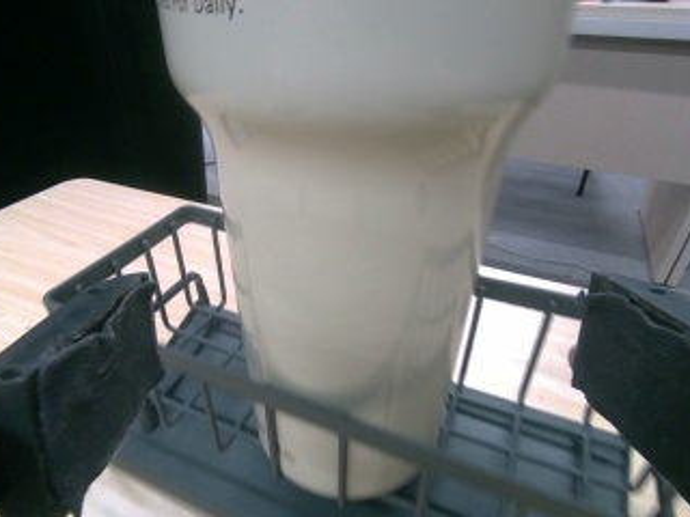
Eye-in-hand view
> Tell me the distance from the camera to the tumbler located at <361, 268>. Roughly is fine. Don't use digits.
twelve centimetres
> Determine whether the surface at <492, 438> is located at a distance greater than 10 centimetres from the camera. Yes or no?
yes
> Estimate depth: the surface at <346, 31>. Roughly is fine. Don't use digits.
eight centimetres
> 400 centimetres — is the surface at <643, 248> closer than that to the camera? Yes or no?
yes
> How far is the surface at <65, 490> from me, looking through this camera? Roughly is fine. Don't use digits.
six centimetres
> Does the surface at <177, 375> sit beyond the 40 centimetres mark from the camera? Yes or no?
no
